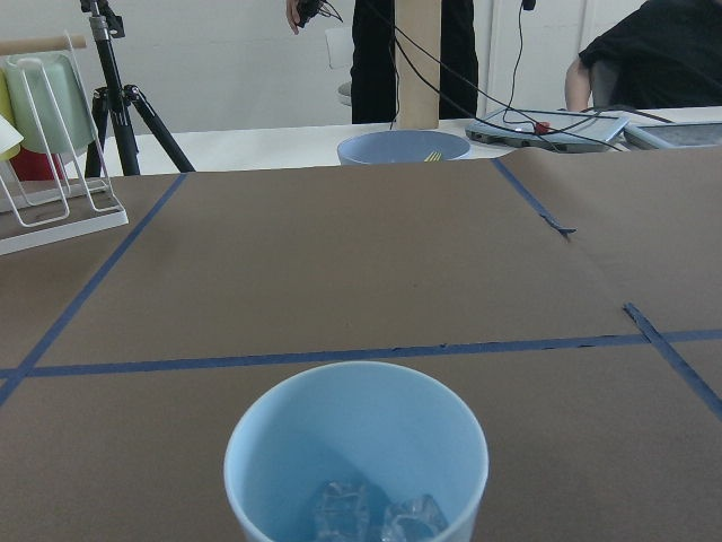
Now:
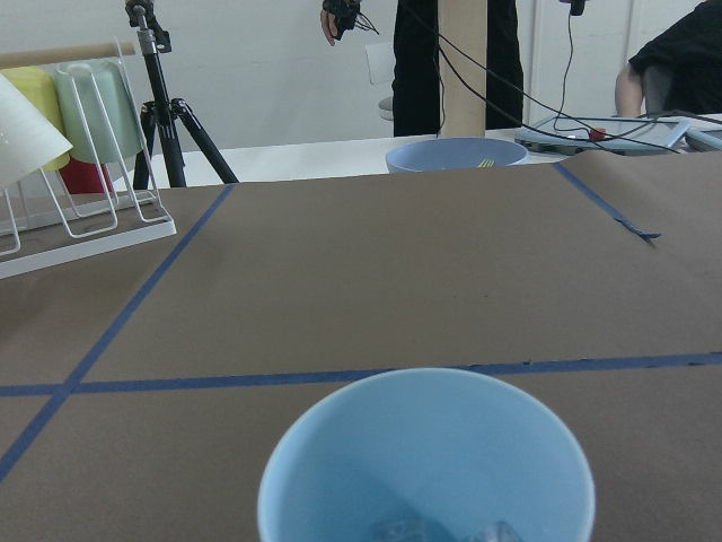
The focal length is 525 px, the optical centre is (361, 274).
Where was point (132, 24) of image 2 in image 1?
[84, 9]
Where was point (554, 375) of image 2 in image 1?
[465, 356]
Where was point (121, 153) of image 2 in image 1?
[72, 143]
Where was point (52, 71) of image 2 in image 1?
[2, 63]
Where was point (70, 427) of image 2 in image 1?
[25, 407]
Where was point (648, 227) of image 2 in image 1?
[567, 223]
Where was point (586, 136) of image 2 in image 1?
[531, 129]
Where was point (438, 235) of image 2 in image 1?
[378, 227]
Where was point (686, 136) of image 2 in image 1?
[624, 130]
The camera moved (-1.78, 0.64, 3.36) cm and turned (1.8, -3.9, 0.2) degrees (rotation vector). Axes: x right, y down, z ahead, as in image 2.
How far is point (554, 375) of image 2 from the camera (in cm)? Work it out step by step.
Match in image 1: (465, 356)
Lens distortion: small
Corrected for the turn = (465, 356) rotated by (-1.8, 3.9, -0.2) degrees = (504, 374)
Shift in x = 504 - 554 = -50 px
Pixels from centre = 504 - 361 = 143 px
Depth = (focal length * move right - pixels from centre * move ahead) / shift = (525 * (-1.78) - 143 * 3.36) / (-50) = (-934.5 - 480.48) / (-50) = -1414.98 / (-50) = 28.3 cm
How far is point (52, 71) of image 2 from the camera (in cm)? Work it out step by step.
Match in image 1: (2, 63)
Lens distortion: small
Corrected for the turn = (2, 63) rotated by (-1.8, 3.9, -0.2) degrees = (55, 91)
Shift in y = 91 - 71 = 20 px
Pixels from centre = 91 - 274 = -183 px
Depth = (focal length * move down - pixels from centre * move ahead) / shift = (525 * 0.64 - (-183) * 3.36) / 20 = (336 - (-614.88)) / 20 = 950.88 / 20 = 47.5 cm
